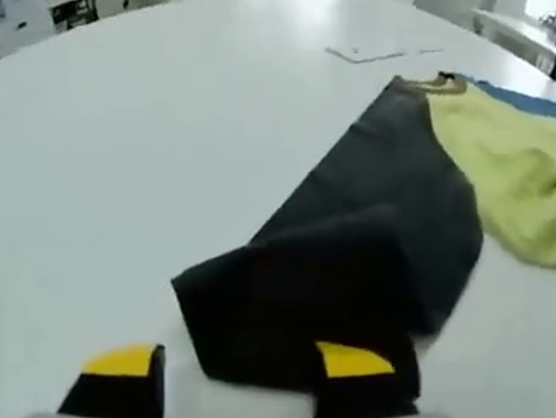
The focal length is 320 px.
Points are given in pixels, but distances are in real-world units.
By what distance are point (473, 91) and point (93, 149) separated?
45.0 cm

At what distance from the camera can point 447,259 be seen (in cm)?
18.0

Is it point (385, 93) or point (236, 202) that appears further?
point (385, 93)

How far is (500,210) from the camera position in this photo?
21.2cm

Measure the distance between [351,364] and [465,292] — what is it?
0.404 ft

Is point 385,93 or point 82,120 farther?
point 385,93

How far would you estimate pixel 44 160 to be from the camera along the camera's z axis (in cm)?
22.8

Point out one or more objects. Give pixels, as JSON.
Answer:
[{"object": "black sleeve", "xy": [344, 266]}]

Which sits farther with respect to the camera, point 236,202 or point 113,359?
point 236,202

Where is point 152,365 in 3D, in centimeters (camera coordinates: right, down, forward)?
(-3.9, 5.1, 9.0)

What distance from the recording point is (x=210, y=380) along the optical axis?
13.1cm

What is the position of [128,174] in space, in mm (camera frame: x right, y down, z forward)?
(-110, -27, 220)

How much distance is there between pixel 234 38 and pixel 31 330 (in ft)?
1.497

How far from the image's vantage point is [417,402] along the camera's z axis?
0.416 ft

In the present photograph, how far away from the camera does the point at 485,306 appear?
0.164 metres

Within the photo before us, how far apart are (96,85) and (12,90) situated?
7.19 inches

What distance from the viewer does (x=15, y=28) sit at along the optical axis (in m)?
1.166

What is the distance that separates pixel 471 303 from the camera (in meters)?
0.166
